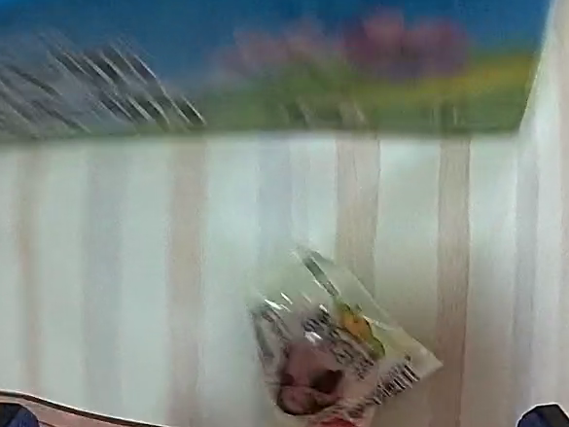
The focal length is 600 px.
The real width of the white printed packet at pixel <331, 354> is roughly 0.068 m.
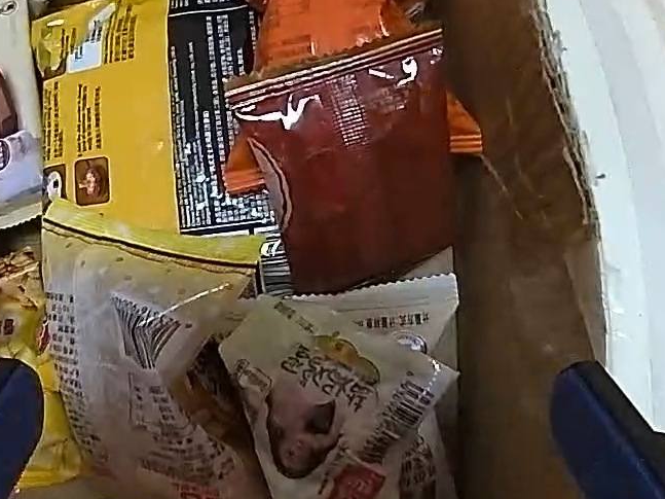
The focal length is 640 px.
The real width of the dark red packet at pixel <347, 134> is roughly 0.065 m.
